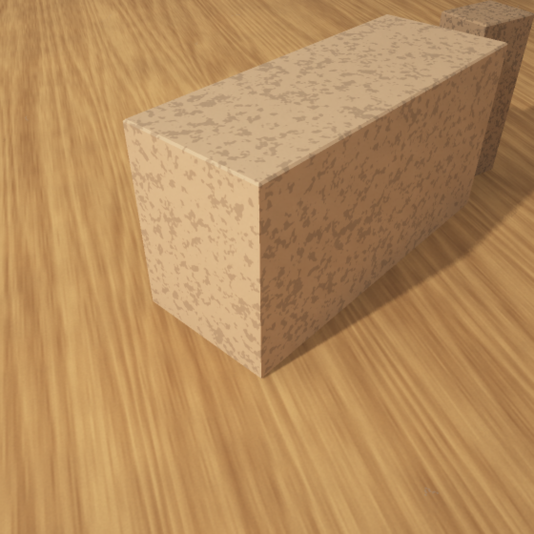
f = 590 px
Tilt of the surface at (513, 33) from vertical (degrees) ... 0
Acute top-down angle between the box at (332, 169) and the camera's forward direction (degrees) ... 42
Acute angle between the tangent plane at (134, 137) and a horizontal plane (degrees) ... 90
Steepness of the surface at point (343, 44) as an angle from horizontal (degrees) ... 0
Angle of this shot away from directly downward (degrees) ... 51
